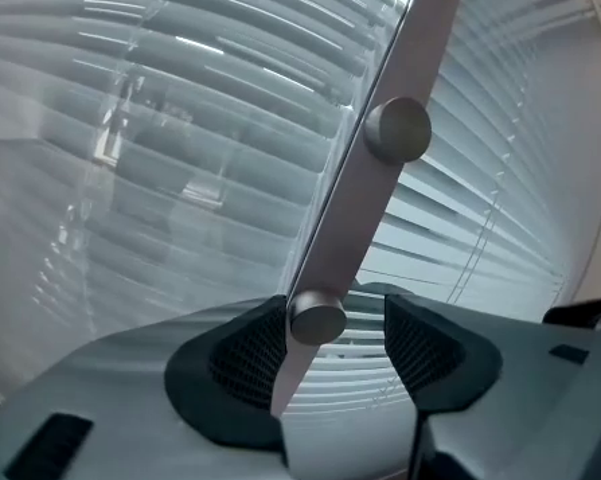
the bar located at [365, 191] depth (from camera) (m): 0.095
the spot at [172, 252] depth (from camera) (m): 0.134
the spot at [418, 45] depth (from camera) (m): 0.066
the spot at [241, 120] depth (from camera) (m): 0.109
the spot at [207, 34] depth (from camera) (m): 0.084
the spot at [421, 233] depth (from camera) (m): 0.169
